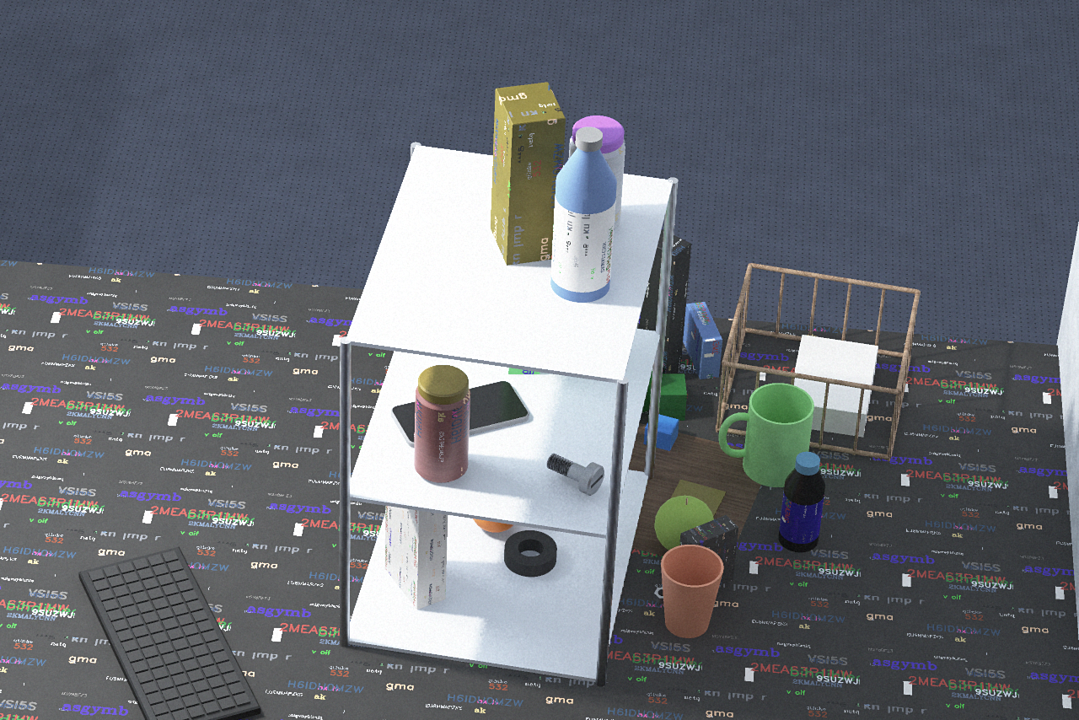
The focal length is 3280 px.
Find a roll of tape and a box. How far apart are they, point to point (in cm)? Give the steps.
Roll of tape: pixel (530, 562), depth ≈ 406.3 cm
Box: pixel (702, 340), depth ≈ 435.5 cm
Difference across the image ≈ 35.9 cm
Depth difference = 435.5 - 406.3 = 29.2 cm
Straight-line distance = √(difference across the image² + depth difference²) = √(35.9² + 29.2²) = 46.3 cm
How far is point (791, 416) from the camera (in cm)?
425.2
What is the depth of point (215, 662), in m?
3.920
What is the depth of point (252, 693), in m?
3.883
